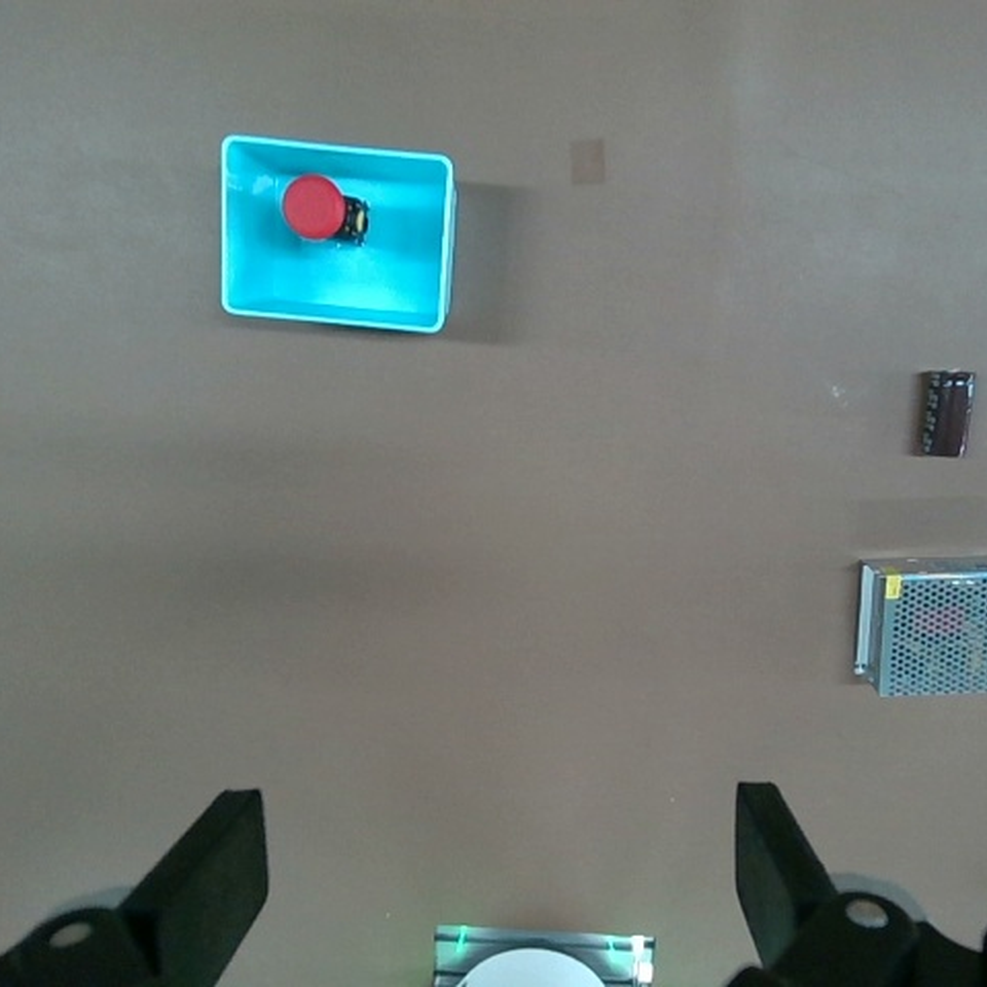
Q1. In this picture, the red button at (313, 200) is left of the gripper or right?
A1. left

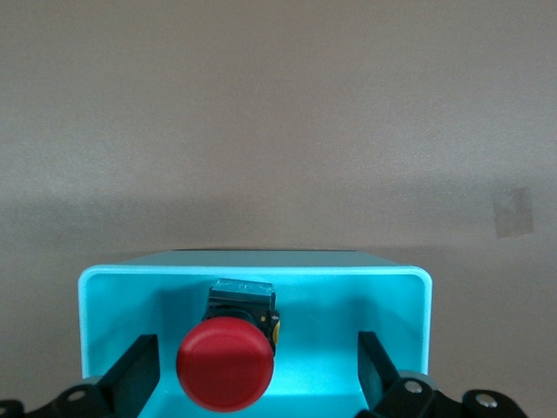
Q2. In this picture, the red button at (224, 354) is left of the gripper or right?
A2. left

